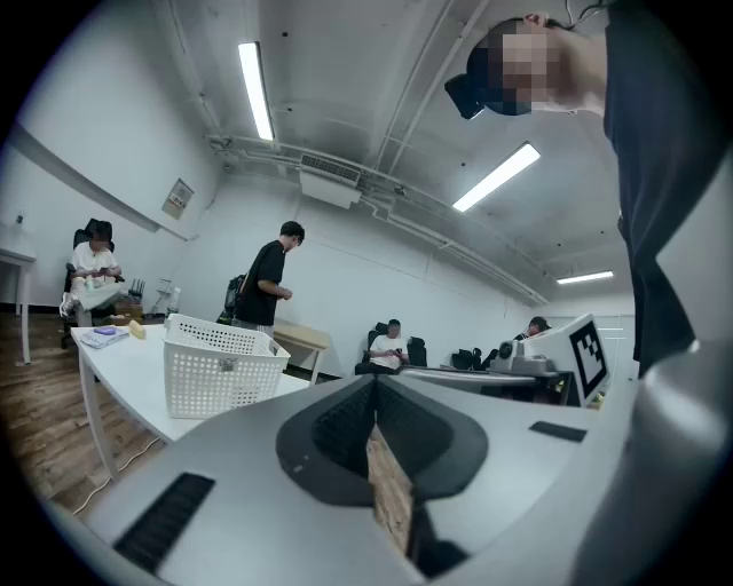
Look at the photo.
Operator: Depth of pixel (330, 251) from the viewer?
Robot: The camera sees pixel (330, 251) at a depth of 2.855 metres.
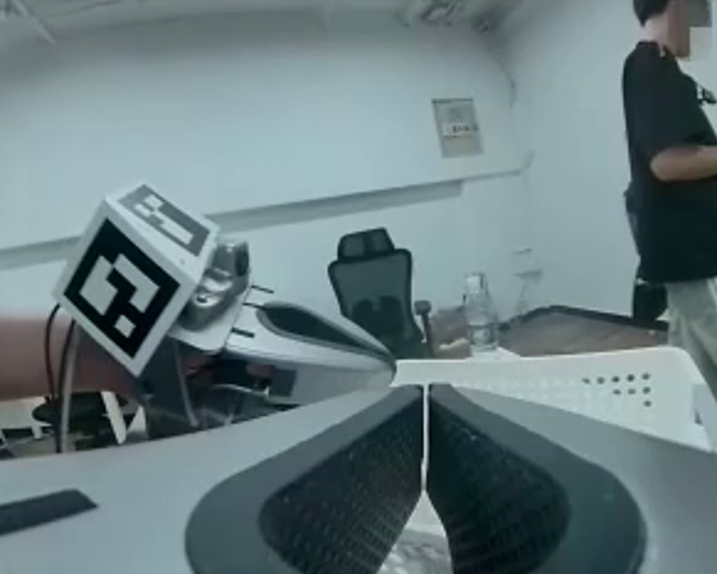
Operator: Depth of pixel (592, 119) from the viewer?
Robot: The camera sees pixel (592, 119) at a depth of 2.296 metres.
